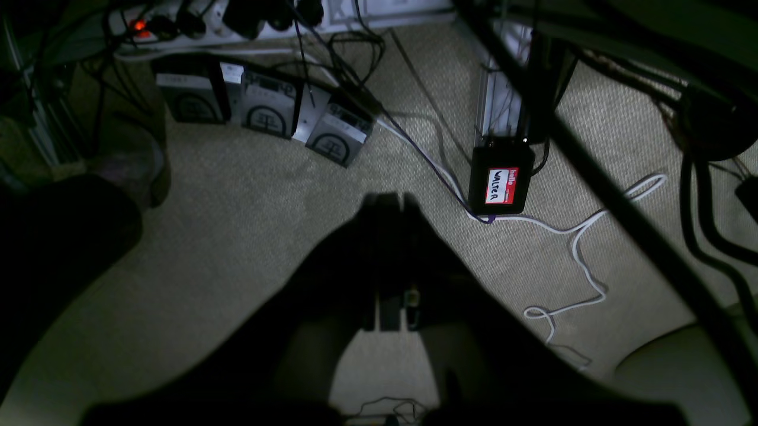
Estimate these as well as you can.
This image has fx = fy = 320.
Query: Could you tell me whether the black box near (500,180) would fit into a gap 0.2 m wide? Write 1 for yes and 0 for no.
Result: 1
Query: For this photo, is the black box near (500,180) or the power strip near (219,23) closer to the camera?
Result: power strip
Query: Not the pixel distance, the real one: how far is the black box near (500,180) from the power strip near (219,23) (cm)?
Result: 50.5
